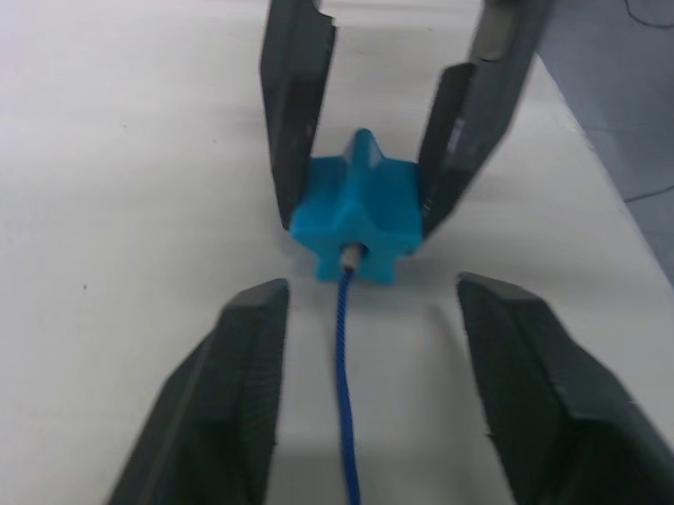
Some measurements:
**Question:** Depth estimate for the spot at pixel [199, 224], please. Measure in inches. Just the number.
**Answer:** 4.8

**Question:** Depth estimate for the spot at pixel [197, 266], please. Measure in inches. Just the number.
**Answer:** 4.5

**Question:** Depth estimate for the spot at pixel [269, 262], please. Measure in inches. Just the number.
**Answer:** 4.5

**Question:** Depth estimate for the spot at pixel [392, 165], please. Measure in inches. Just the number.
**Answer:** 4.1

